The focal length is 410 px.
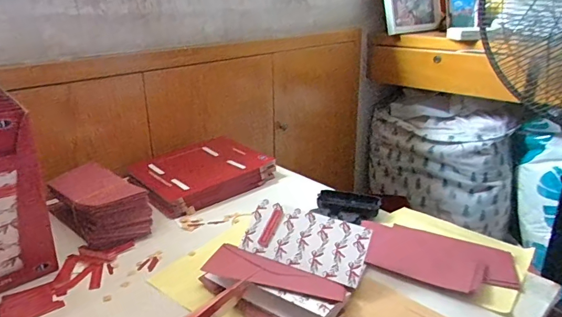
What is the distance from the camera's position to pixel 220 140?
1.002m

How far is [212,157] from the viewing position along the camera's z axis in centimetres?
90.8

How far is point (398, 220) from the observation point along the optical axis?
74.5 centimetres

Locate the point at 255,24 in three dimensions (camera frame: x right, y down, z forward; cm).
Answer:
(-7.1, -37.4, 113.7)

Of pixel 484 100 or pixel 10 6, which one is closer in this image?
pixel 10 6

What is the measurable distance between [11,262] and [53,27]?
1.455ft

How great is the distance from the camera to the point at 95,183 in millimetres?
729

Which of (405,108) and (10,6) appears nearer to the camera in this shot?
(10,6)

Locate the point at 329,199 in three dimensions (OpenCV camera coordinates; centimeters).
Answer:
(8.9, 7.5, 77.4)

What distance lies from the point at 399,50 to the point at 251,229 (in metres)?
1.054

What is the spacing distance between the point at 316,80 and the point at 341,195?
0.752 m

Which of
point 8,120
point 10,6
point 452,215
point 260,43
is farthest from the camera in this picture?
point 452,215

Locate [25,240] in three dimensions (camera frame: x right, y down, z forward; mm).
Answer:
(-350, 112, 556)

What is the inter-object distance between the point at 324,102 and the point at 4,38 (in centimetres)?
103.4

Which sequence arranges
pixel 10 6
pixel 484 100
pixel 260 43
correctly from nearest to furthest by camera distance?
pixel 10 6, pixel 260 43, pixel 484 100

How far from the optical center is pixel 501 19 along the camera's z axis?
0.905 meters

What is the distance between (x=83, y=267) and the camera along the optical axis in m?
0.600

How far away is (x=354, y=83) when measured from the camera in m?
1.529

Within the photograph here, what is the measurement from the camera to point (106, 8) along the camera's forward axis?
2.650ft

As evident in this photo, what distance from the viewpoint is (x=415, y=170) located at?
4.929 ft

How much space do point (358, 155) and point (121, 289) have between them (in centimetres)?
119.2

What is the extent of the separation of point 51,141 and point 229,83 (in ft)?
1.500

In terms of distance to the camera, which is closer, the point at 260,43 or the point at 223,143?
the point at 223,143
